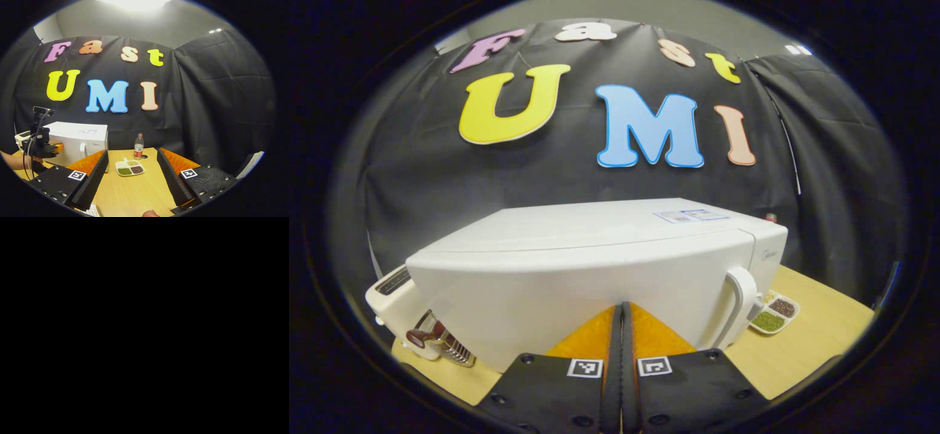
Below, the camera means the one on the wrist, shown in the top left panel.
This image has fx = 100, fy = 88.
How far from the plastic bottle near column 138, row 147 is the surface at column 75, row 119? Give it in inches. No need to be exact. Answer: 21 inches
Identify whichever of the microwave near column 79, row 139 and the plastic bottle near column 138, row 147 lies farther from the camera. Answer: the plastic bottle
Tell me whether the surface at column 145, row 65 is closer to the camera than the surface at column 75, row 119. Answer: no
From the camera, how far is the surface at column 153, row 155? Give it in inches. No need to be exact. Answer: 26 inches
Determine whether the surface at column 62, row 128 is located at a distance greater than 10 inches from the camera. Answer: yes
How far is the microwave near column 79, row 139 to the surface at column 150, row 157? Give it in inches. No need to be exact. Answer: 20 inches
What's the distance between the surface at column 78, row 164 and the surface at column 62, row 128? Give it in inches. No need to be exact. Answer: 20 inches
